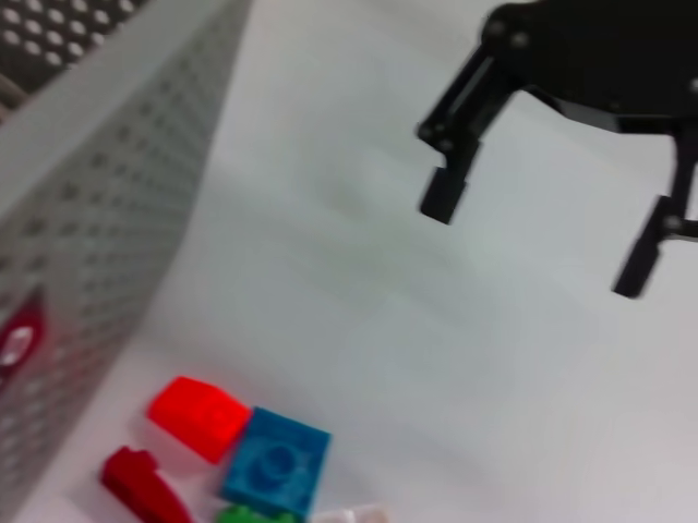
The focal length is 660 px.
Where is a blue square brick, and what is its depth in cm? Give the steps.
Position in the image: (275, 471)
Opposite edges: (235, 451), (317, 482)
Apparent size = √((317 − 235)² + (482 − 451)²) = 88 px
Physical size ≈ 3.1 cm
Distance = focal length × physical size ÷ apparent size = 660 × 3.1 ÷ 88 = 23.2 cm
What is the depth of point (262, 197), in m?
0.33
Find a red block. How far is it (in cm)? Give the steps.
Position in the image: (192, 409)
Opposite edges: (180, 440), (217, 388)
Apparent size = √((217 − 180)² + (440 − 388)²) = 64 px
Physical size ≈ 2.2 cm
Distance = focal length × physical size ÷ apparent size = 660 × 2.2 ÷ 64 = 22.7 cm
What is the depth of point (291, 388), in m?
0.27
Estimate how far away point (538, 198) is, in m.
0.41
